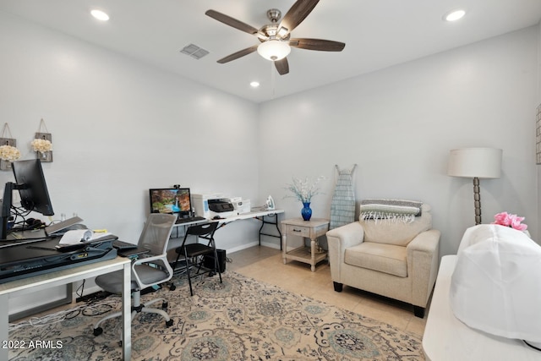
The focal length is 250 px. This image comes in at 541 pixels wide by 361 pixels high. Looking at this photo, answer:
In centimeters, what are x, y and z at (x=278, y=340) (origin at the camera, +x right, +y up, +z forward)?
(6, -126, 196)

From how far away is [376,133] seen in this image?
342cm

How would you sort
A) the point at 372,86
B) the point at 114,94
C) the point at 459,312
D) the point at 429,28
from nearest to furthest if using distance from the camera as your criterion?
the point at 459,312 < the point at 429,28 < the point at 114,94 < the point at 372,86

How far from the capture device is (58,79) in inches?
99.7

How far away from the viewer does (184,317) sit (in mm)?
2258

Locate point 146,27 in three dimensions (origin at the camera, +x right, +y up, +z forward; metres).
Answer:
(-1.22, 1.51, 2.46)

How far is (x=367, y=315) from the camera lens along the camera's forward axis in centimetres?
230

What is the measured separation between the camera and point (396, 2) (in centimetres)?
210

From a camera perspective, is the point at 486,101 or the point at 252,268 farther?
the point at 252,268

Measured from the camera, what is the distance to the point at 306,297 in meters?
2.66

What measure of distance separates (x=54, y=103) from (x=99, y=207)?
114 cm

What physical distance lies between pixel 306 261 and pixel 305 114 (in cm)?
234

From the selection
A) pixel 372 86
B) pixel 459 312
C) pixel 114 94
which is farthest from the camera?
pixel 372 86

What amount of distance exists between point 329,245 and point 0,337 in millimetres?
2516

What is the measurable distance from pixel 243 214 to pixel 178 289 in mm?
1377

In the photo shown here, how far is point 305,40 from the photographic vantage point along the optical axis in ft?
7.20

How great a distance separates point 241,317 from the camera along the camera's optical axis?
2.26 m

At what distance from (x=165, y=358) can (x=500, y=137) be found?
3.68 metres

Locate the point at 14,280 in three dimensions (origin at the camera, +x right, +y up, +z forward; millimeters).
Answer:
(-1257, -491, 1224)

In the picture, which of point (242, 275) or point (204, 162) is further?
point (204, 162)

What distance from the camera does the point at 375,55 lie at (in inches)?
118

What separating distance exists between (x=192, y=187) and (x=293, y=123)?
1.99 meters
